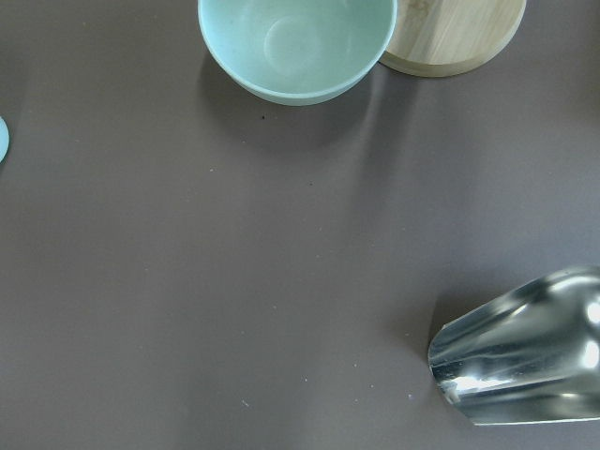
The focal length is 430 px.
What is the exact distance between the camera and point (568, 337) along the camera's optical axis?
29.7 centimetres

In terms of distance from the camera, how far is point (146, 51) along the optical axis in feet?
1.156

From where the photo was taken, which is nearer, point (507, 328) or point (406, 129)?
point (507, 328)

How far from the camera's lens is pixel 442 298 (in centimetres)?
32.3

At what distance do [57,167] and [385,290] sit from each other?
0.895 ft

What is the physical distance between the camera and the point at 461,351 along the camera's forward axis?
306mm

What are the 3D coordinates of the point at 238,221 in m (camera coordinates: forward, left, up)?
(0.333, 0.048, 0.001)

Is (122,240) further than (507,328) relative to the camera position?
Yes

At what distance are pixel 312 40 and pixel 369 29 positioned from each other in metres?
0.051

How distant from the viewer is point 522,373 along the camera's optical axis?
299 mm

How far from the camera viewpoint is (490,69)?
0.344 metres

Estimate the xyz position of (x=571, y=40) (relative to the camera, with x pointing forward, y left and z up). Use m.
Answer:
(0.345, -0.216, 0.147)

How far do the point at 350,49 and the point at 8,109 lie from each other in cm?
27.7

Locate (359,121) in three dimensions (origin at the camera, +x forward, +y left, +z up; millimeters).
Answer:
(341, -46, 80)

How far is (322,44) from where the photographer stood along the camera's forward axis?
342 mm

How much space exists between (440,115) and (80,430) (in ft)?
1.182

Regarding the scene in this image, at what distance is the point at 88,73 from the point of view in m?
0.351

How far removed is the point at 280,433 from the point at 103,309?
0.160 metres

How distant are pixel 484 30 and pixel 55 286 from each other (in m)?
0.385

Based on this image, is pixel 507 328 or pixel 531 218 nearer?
pixel 507 328

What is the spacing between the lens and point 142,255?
1.087ft
